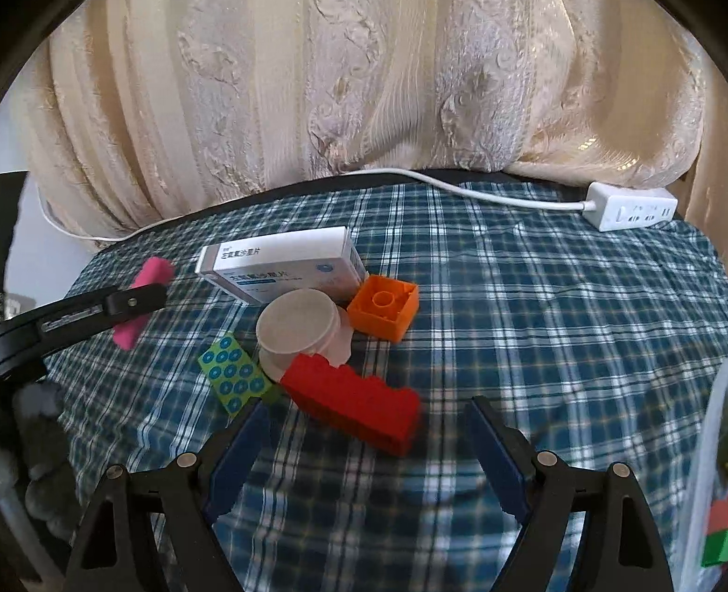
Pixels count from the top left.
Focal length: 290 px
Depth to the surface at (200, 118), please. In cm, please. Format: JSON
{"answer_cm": 29}

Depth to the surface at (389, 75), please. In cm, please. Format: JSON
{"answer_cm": 23}

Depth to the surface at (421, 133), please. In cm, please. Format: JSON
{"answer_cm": 28}

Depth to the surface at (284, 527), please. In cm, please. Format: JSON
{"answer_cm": 10}

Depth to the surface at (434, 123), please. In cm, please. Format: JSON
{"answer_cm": 26}

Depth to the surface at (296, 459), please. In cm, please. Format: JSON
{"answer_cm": 13}

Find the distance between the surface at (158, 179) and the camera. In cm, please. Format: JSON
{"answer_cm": 37}

